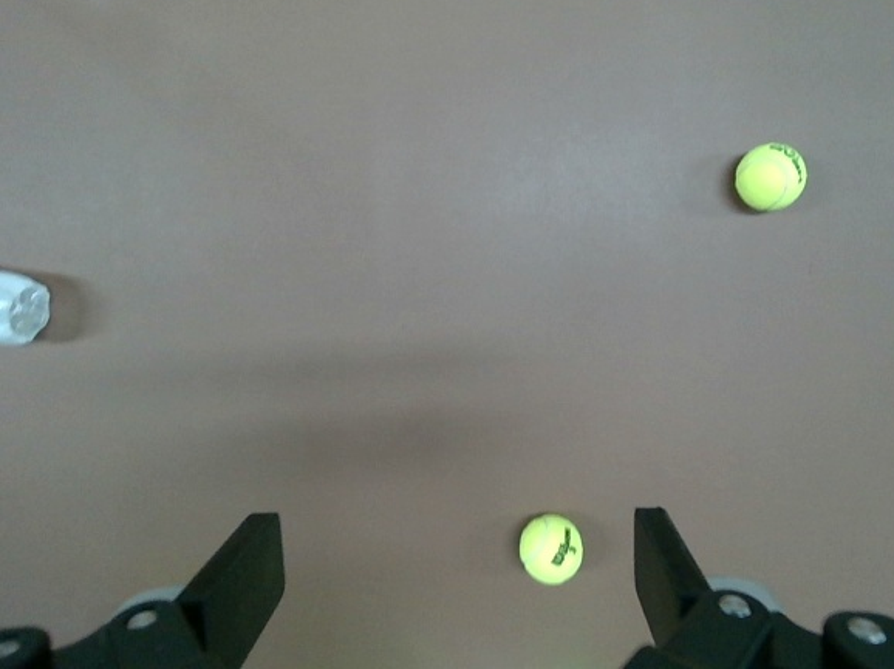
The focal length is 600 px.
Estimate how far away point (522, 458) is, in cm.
67.2
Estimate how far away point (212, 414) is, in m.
0.670
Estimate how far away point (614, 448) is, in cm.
67.0
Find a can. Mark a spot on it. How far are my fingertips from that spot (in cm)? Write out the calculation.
Where the fingertips would meet: at (459, 518), depth ≈ 16.4 cm
Can: at (23, 309), depth ≈ 62.3 cm
Ahead = object depth − fingertip depth = 62.3 − 16.4 = 45.9 cm
Right of the fingertips ≈ -48.8 cm
Down from the fingertips ≈ -5.0 cm
Distance = √(ahead² + right² + down²) = √(45.9² + (-48.8)² + (-5.0)²) = 67.2 cm
